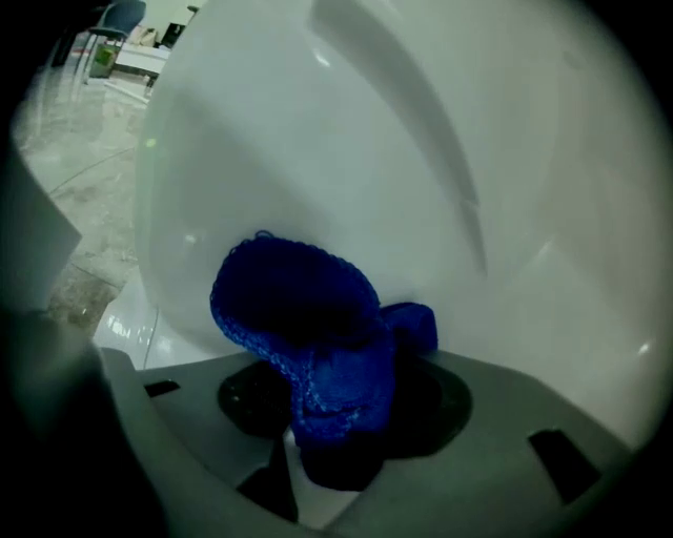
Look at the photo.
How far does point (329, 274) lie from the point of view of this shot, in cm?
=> Around 8 cm.
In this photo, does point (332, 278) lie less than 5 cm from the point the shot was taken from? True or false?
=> False.
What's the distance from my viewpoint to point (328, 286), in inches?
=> Around 3 in.
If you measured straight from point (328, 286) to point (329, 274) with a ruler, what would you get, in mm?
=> Around 6 mm.
